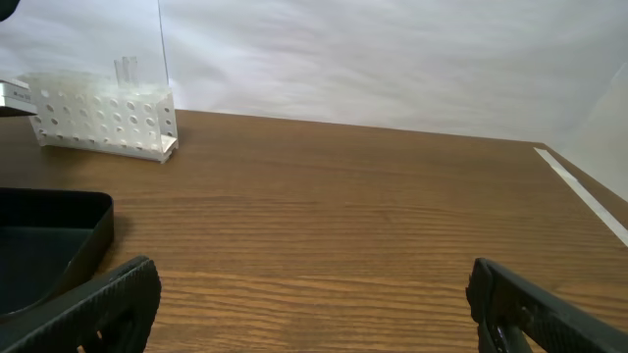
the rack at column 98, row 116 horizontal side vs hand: Left.
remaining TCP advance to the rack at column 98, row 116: 30 cm.
